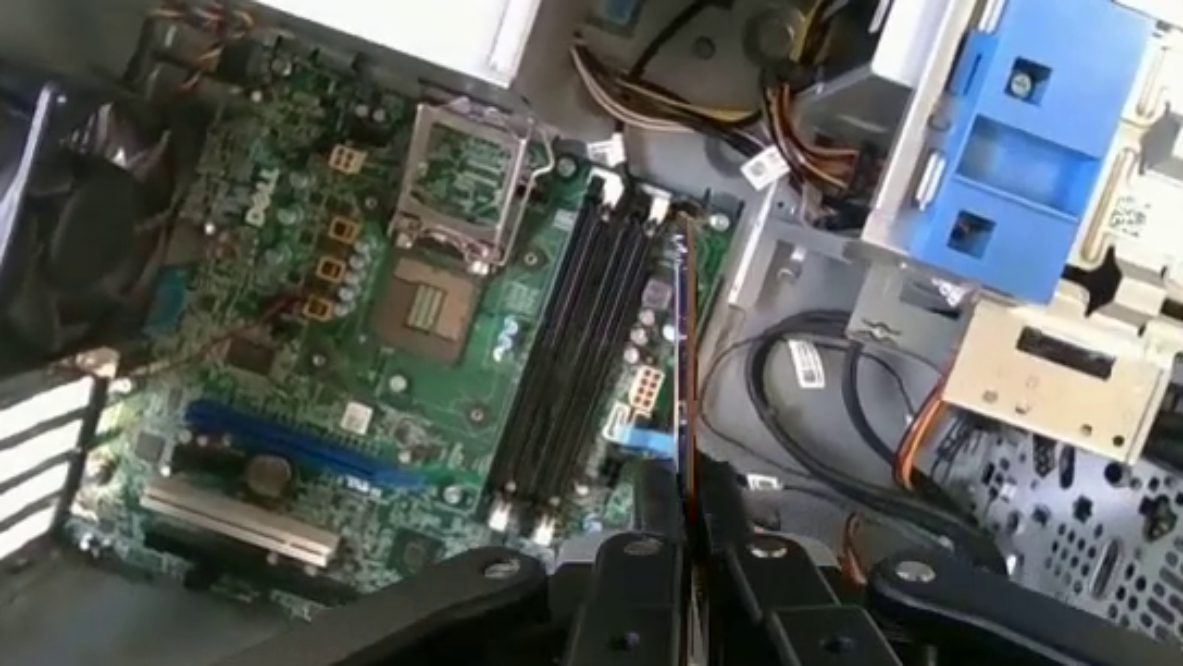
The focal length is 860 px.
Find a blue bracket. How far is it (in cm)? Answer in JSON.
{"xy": [1042, 85], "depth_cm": 22.9}
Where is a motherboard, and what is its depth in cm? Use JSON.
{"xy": [403, 364], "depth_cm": 38.5}
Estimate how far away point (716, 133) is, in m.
0.378
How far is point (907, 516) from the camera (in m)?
0.372
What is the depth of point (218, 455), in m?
0.383
